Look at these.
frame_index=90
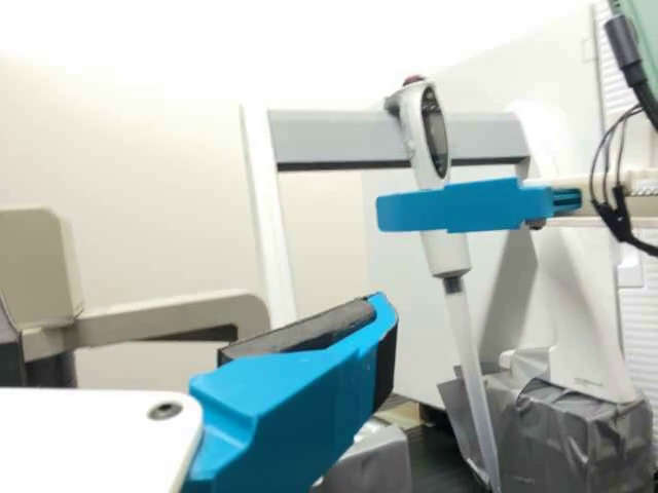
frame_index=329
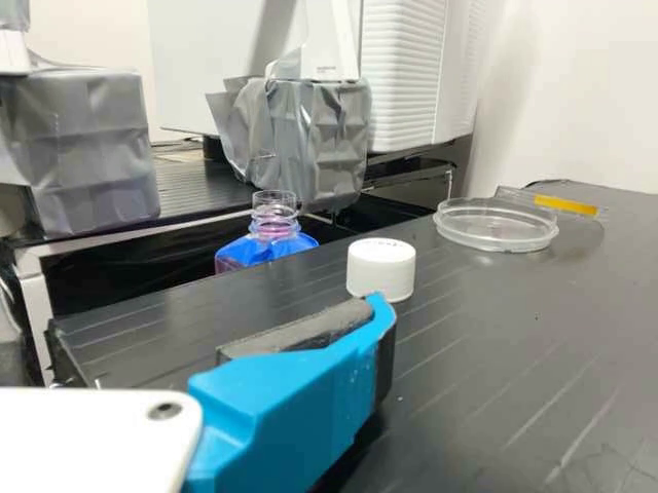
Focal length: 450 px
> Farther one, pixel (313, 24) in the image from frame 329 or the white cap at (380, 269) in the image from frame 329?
Pixel (313, 24) in the image from frame 329 sits farther back.
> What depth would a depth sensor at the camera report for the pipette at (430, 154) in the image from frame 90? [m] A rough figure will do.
Around 0.37 m.
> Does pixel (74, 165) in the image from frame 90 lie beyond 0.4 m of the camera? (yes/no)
yes
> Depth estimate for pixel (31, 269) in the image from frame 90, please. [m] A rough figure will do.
Looks like 0.26 m.
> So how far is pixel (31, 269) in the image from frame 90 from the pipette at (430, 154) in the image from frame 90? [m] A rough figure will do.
Close to 0.29 m.
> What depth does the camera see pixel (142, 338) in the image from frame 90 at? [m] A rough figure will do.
Pixel (142, 338) in the image from frame 90 sits about 0.28 m away.
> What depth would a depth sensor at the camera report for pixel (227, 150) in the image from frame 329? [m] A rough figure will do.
I'd estimate 0.54 m.
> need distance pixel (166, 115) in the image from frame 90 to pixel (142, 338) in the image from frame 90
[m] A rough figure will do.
Approximately 0.78 m.
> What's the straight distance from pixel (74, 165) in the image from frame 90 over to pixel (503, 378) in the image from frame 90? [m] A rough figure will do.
I'd say 0.86 m.
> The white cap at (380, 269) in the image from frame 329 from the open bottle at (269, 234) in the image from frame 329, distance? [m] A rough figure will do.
Estimated: 0.12 m.
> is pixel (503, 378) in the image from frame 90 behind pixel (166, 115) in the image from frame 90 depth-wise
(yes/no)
no
